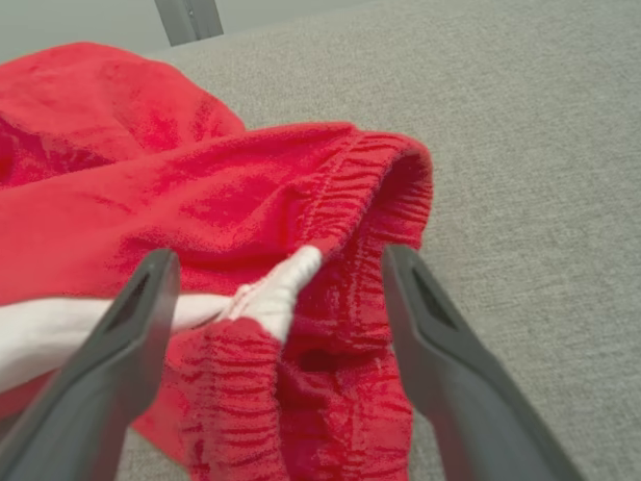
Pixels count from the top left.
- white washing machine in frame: No
- the surface at column 229, row 442 → the garment at column 94, row 193 length (centimeters): 8.8
